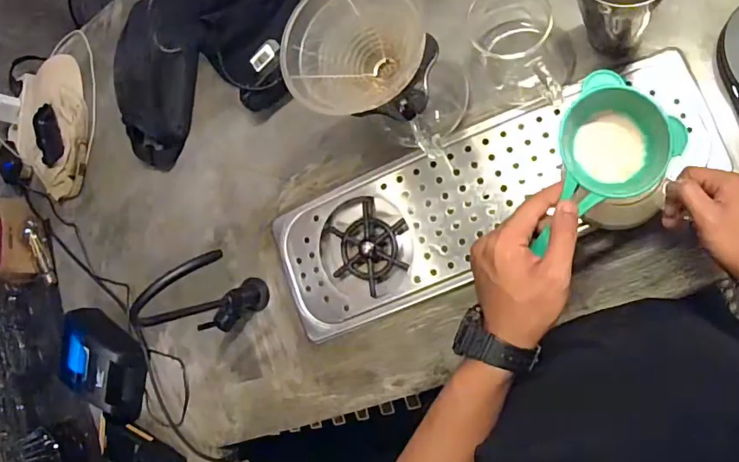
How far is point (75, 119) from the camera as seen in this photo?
840 mm

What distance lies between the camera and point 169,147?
28.77 inches

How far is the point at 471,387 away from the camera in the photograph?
1.277ft

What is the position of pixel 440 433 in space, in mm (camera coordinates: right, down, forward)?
(49, 160, 400)

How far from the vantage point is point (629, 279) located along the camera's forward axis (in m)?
0.499

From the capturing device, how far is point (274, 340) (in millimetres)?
668

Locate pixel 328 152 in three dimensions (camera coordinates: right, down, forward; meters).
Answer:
(-0.053, -0.094, 0.651)

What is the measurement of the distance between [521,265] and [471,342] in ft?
0.254

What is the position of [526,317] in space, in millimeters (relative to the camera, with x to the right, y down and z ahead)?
(114, 64, 374)

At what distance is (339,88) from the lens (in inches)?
18.03

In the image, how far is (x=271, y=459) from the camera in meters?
0.820

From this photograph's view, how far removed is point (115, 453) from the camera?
810 millimetres

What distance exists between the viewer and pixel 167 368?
29.30 inches
